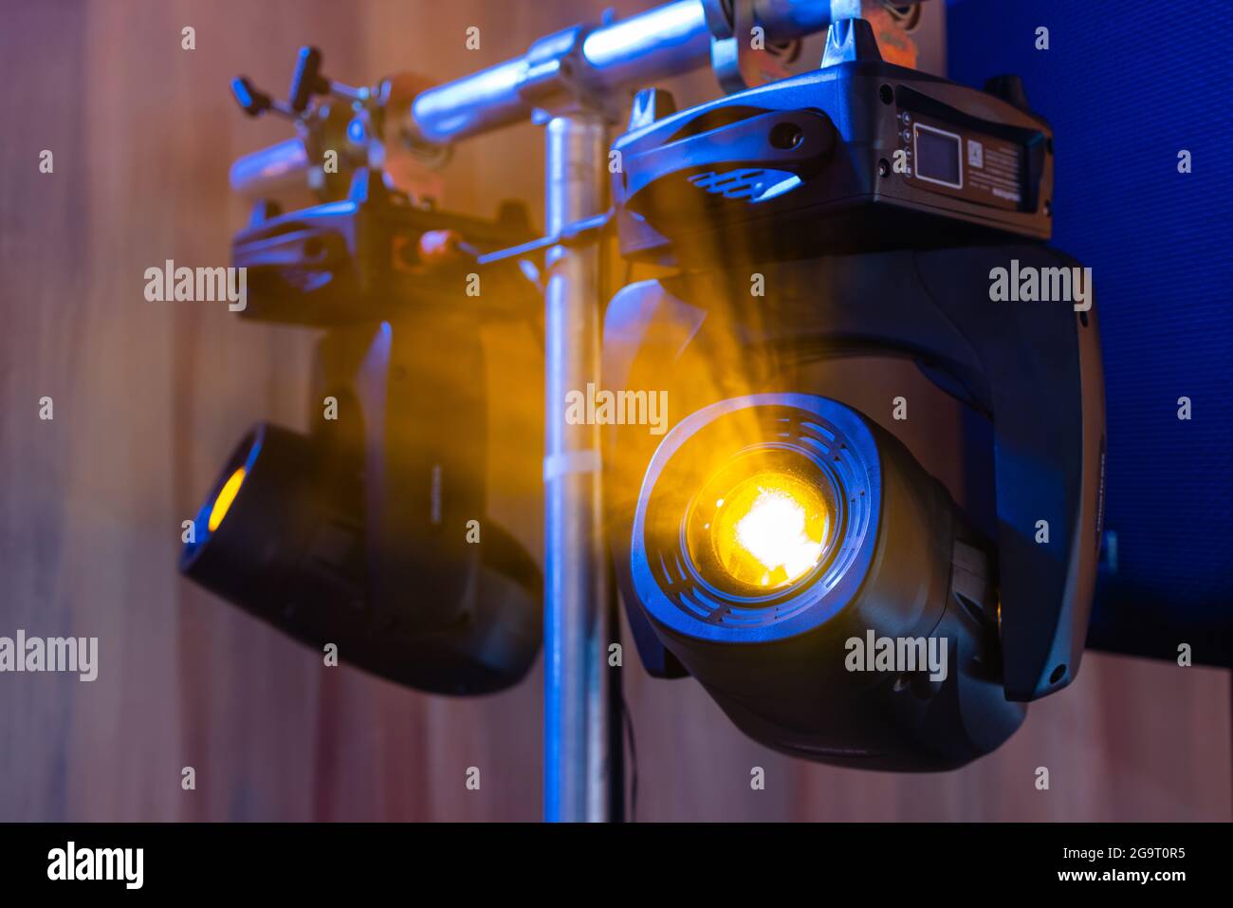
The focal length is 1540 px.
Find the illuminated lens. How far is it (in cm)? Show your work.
Pixel: (769, 529)
Edge pixels: (719, 559), (824, 498)
Size in pixels = √((824 − 719)² + (559 − 498)²) = 121 px
Actual size ≈ 6.4 cm
Depth = focal length × actual size / size in pixels = 1540 × 6.4 / 121 = 81.5 cm
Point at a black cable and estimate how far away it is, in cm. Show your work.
Pixel: (632, 759)
Edge pixels: (623, 694), (635, 822)
Size in pixels = √((635 − 623)² + (822 − 694)²) = 129 px
Actual size ≈ 8.8 cm
Depth = focal length × actual size / size in pixels = 1540 × 8.8 / 129 = 105.1 cm
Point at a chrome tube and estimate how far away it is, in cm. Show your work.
Pixel: (574, 488)
Edge pixels: (574, 118), (574, 818)
Size in pixels = 818 − 118 = 700 px
Actual size ≈ 45.2 cm
Depth = focal length × actual size / size in pixels = 1540 × 45.2 / 700 = 99.4 cm
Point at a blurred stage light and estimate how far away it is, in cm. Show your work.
Pixel: (380, 460)
Edge pixels: (358, 176), (395, 678)
Size in pixels = √((395 − 358)² + (678 − 176)²) = 503 px
Actual size ≈ 35.8 cm
Depth = focal length × actual size / size in pixels = 1540 × 35.8 / 503 = 109.6 cm
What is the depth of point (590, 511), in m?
0.991
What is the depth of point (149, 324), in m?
1.266
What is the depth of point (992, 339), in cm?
80.4
